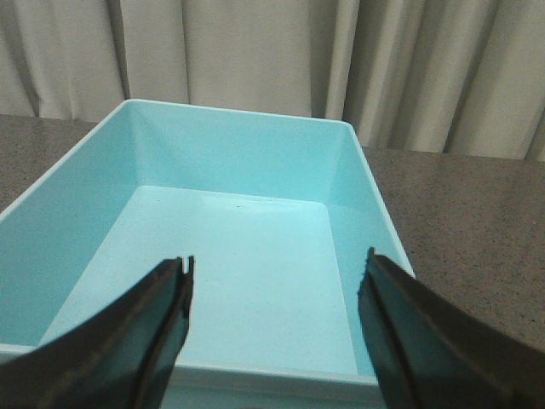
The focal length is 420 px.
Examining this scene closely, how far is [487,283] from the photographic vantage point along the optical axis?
39.5 cm

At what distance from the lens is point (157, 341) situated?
3.65 inches

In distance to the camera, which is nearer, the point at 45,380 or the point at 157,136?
the point at 45,380

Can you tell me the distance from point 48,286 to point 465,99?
0.627 metres

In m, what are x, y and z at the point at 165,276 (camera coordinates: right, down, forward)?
(-0.026, 0.022, 0.100)

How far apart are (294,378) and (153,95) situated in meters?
0.525

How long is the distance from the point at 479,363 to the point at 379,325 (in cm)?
3.7

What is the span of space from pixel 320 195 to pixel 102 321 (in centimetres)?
41.3

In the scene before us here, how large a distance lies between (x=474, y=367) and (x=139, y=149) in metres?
0.435

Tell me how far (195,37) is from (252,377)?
0.519 meters

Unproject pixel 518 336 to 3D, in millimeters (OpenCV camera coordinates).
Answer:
(198, 122, 340)

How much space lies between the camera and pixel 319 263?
15.44 inches

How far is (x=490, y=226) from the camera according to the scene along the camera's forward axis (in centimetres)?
48.8

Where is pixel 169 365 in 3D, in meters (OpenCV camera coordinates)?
(-0.024, 0.042, 0.098)

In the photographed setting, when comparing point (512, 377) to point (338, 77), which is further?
point (338, 77)

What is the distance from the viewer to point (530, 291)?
1.282 ft

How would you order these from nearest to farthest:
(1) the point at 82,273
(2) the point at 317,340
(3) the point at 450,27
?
(2) the point at 317,340 < (1) the point at 82,273 < (3) the point at 450,27

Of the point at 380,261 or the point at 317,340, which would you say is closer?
the point at 380,261

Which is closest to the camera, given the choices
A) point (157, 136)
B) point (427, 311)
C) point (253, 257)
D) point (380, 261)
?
point (427, 311)

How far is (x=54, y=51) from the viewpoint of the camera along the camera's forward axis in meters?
0.587

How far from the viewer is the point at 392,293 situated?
95mm

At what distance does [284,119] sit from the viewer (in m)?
0.441

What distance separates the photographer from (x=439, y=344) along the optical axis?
2.90 inches
